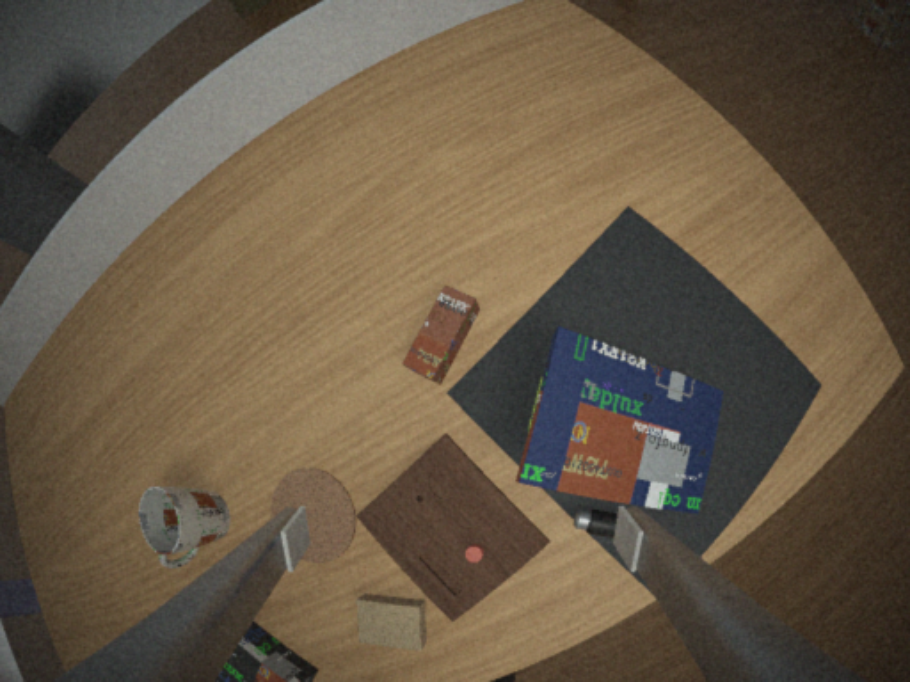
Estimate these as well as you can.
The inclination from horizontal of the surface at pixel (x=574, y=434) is 25°.
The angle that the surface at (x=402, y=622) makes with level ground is 0°.
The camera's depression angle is 72°.
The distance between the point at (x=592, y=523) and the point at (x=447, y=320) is 9 inches.
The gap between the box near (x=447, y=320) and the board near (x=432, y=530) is 2 inches.
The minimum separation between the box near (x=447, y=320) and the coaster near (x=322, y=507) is 5 inches.
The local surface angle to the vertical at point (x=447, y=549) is 89°.
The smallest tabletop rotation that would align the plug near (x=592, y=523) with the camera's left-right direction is 14°.
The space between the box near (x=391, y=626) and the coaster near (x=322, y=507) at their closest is 2 inches.
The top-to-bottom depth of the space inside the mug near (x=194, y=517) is 3 inches.
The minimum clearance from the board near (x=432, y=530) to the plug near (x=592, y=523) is 1 inch.
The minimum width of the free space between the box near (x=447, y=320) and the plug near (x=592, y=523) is 7 inches.
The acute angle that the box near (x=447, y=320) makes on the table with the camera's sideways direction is 62°.
